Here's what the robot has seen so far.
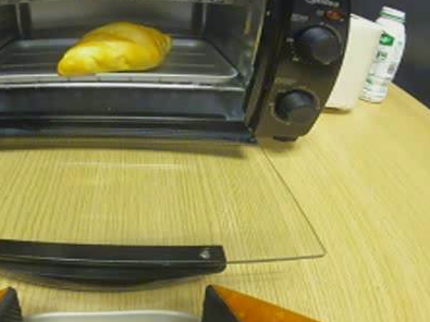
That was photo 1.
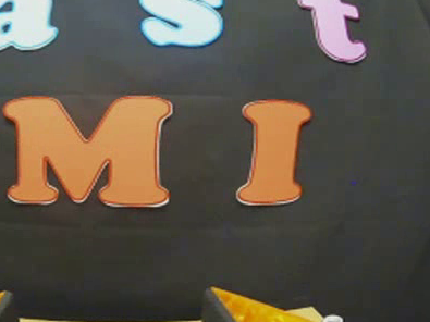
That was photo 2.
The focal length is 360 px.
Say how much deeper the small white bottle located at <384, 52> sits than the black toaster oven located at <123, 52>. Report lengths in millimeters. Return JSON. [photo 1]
{"answer_mm": 236}
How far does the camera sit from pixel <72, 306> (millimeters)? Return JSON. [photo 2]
{"answer_mm": 868}
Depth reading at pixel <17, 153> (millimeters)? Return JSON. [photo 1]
{"answer_mm": 302}
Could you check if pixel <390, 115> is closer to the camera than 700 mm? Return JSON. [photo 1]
{"answer": true}
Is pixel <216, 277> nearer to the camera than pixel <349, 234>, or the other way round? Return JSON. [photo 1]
{"answer": "pixel <216, 277>"}
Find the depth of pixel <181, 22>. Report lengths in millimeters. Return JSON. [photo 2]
{"answer_mm": 841}
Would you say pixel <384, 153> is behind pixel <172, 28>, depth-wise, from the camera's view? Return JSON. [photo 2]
{"answer": true}
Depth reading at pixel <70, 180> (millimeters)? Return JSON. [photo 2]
{"answer_mm": 831}
